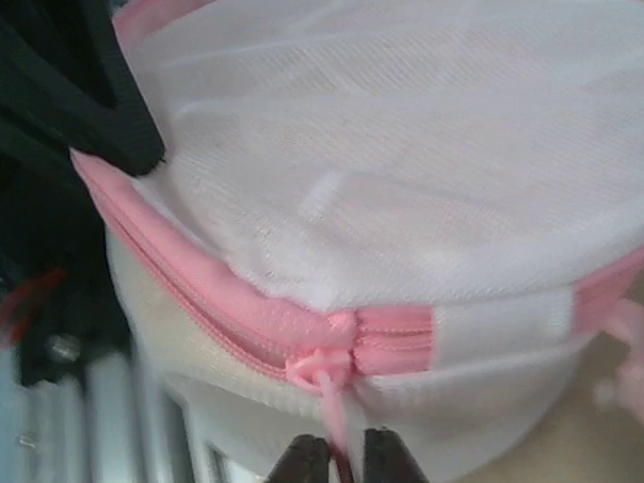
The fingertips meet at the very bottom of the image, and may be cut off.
How far does the hand need to go straight ahead to be even with the laundry bag near <433, 160>?
A. 0.010 m
B. 0.018 m
C. 0.031 m
D. 0.054 m
Answer: D
Give the lateral move that would center the gripper on the laundry bag near <433, 160>. (in m)
Answer: 0.019 m right
